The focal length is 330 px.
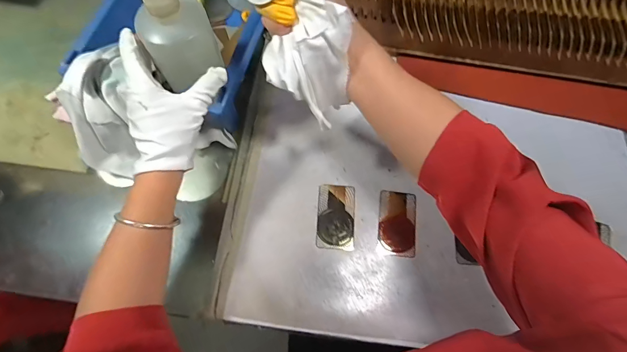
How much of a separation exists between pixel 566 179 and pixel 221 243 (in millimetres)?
511

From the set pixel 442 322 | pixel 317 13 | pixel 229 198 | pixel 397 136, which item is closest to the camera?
pixel 317 13

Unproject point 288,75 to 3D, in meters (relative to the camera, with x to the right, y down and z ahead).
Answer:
(-0.024, -0.096, 0.319)

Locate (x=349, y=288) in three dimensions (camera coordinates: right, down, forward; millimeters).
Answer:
(44, 138, 410)

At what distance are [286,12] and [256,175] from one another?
0.729 feet

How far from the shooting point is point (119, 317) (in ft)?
0.955

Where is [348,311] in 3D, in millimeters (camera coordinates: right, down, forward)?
(42, 163, 400)

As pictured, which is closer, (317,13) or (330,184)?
(317,13)

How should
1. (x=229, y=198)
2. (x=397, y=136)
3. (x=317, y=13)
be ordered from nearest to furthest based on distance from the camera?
(x=317, y=13)
(x=397, y=136)
(x=229, y=198)

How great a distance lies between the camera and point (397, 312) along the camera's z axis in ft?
1.310

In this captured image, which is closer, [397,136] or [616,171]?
[397,136]

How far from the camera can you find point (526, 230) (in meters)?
0.250

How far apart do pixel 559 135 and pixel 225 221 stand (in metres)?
0.504

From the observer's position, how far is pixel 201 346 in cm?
122.3

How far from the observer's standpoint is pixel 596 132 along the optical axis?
1.641ft

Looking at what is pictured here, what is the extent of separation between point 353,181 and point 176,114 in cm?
24.2

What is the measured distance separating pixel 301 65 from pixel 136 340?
0.291m

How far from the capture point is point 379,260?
0.424 metres

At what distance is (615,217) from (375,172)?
339mm

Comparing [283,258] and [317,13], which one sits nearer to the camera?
[317,13]

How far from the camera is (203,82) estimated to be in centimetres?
33.5

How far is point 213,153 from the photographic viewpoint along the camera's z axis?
480 mm

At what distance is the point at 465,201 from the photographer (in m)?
0.306
